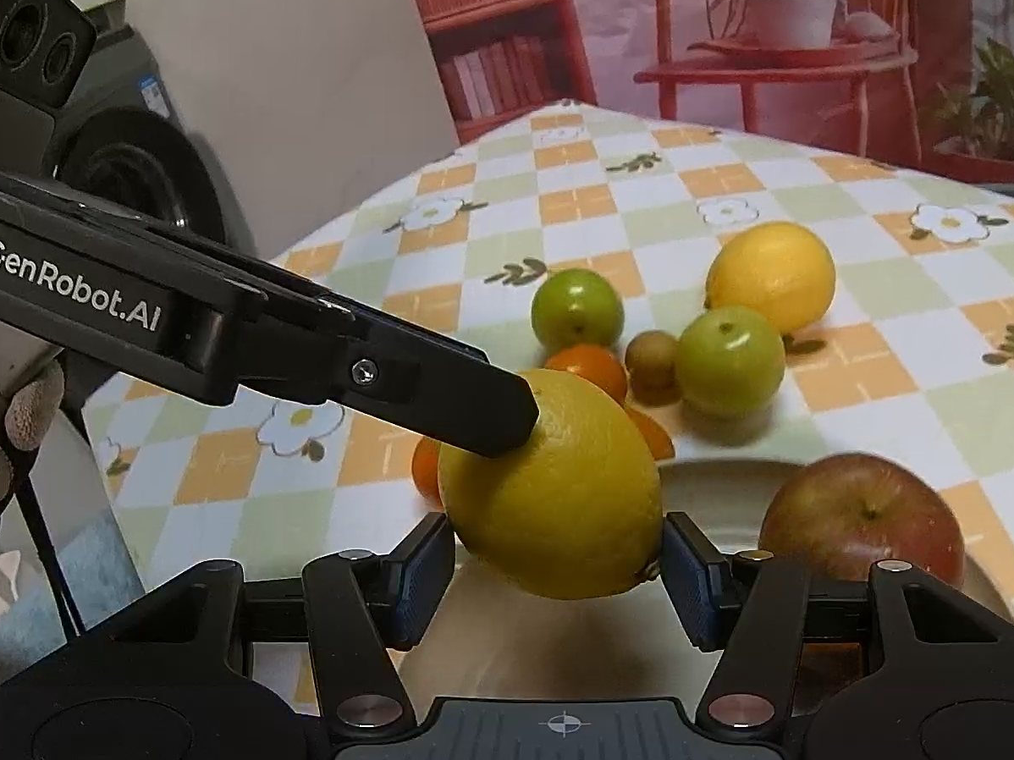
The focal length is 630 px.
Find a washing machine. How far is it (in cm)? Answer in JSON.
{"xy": [138, 167], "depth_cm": 98.4}
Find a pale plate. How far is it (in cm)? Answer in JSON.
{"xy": [722, 476], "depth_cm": 21.6}
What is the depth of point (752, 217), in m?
0.394
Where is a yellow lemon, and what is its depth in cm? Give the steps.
Location: (557, 498)
Endpoints: (472, 554), (645, 436)
Size in pixels = √((645 - 472)² + (554 - 436)²) = 209 px
True size ≈ 4.7 cm
Distance from the camera = focal length × true size / size in pixels = 630 × 4.7 / 209 = 14.2 cm
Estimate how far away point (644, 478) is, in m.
0.138
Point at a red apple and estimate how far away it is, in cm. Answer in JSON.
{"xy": [866, 519], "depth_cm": 14.9}
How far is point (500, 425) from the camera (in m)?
0.131
